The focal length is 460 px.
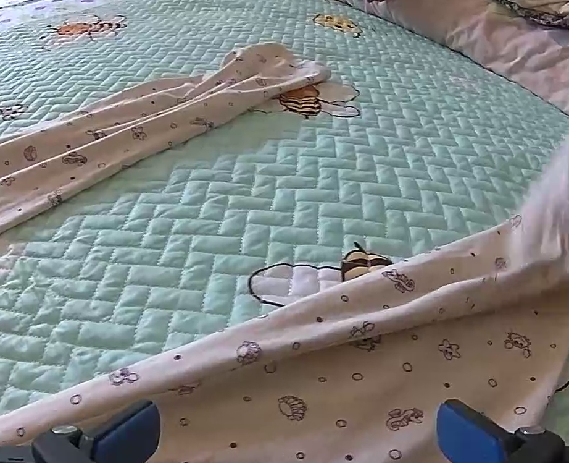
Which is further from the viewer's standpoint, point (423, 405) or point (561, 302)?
point (561, 302)

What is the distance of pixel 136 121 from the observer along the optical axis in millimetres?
363

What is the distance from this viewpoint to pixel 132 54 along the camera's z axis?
0.525m

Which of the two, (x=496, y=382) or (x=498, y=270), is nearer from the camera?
(x=496, y=382)

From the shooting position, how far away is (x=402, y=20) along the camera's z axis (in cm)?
75.1

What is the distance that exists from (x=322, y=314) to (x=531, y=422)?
0.123m

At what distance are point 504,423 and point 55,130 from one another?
376mm

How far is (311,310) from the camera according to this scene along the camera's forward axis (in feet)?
0.723

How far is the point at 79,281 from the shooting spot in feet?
0.782

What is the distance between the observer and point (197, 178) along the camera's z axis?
324 mm

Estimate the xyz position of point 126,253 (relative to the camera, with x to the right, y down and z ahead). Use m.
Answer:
(-0.093, 0.011, 0.260)

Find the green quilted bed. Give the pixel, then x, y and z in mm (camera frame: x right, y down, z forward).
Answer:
[171,214], at (-72, -12, 290)

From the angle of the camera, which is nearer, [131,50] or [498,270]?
[498,270]

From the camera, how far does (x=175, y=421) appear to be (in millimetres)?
176

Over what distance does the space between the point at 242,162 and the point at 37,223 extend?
0.156 metres

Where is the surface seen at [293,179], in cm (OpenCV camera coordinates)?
(0.6, -3.8, 33.3)

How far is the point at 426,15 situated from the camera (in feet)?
2.314

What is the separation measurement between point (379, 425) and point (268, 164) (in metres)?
0.216
